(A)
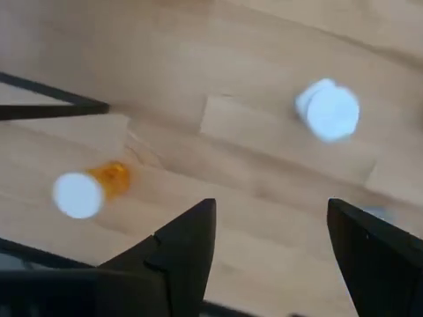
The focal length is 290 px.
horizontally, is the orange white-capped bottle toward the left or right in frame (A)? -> left
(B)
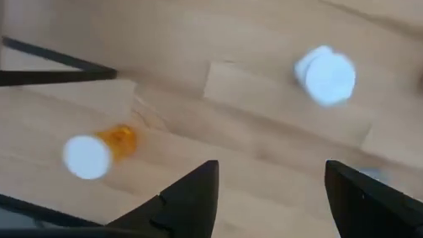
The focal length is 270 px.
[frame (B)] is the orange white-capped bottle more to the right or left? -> left
